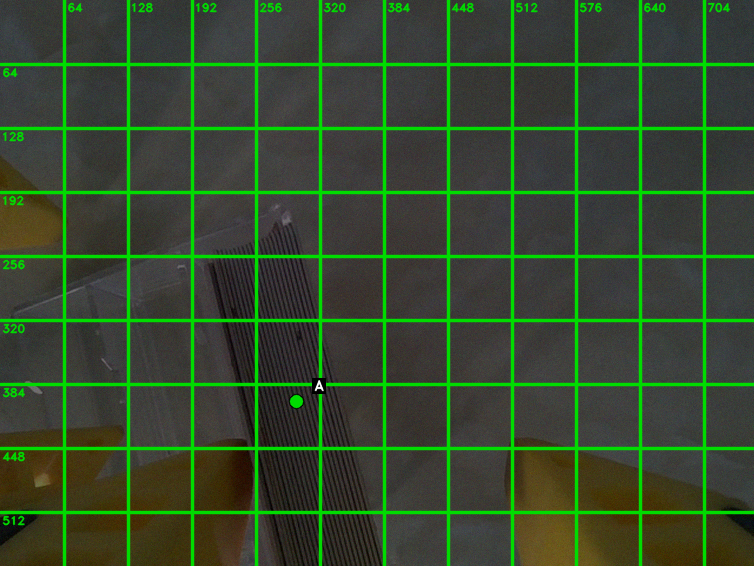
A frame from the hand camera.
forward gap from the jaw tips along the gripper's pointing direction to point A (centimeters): 0.6
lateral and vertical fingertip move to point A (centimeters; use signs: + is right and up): (-1.7, 1.1)
